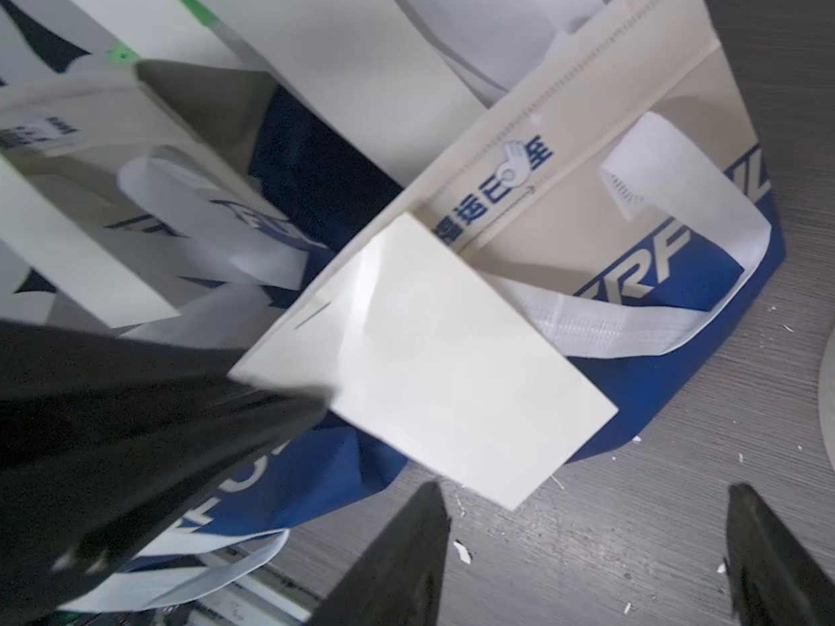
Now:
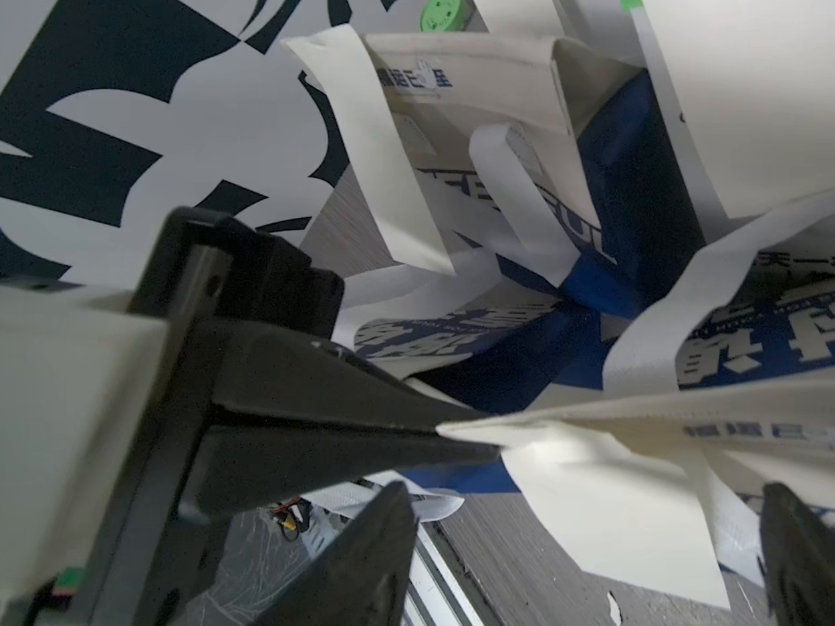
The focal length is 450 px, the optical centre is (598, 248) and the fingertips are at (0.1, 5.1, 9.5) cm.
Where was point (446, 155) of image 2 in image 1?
[122, 202]
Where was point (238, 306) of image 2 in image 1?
out of view
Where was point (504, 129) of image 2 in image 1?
[146, 157]
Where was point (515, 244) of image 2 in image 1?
[235, 266]
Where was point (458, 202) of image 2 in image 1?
[169, 247]
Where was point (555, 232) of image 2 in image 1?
[265, 241]
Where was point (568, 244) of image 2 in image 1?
[284, 247]
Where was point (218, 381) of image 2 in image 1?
out of view
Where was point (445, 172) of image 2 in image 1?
[136, 221]
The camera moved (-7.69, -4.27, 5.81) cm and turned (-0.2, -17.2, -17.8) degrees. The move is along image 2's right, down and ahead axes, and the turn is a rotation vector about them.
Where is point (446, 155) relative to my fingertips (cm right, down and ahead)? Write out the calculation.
In image 1: (122, 202)
Lens distortion: small
Without the rotation = (122, 202) rotated by (0.2, 17.2, 17.8) degrees = (370, 114)
Shift in x = 370 - 446 = -76 px
Pixels from centre = 370 - 598 = -228 px
Depth = (focal length * move right - pixels from centre * move ahead) / shift = (450 * (-7.69) - (-228) * 5.81) / (-76) = (-3460.5 - (-1324.68)) / (-76) = -2135.82 / (-76) = 28.1 cm
Right of the camera ~ -9.6 cm
Down from the camera ~ -5.4 cm
Offset = (right, down, depth) - fingertips = (-9.6, -5.4, 28.1) - (0.1, 5.1, 9.5) = (-9.7, -10.5, 18.6) cm
Between the fingers? no
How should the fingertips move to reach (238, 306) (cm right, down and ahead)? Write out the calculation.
In image 1: out of view, so can't triangulate
Depth by eye ~ 14.4 cm
Right of the camera = (x - centre x) * depth / focal length = (238 - 598) * 14.4 / 450 = -11.5 cm
Down from the camera = (y - centre y) * depth / focal length = (306 - 248) * 14.4 / 450 = 1.9 cm
Offset = (right, down, depth) - fingertips = (-11.5, 1.9, 14.4) - (0.1, 5.1, 9.5) = (-11.6, -3.2, 4.9) cm
Between the fingers? no
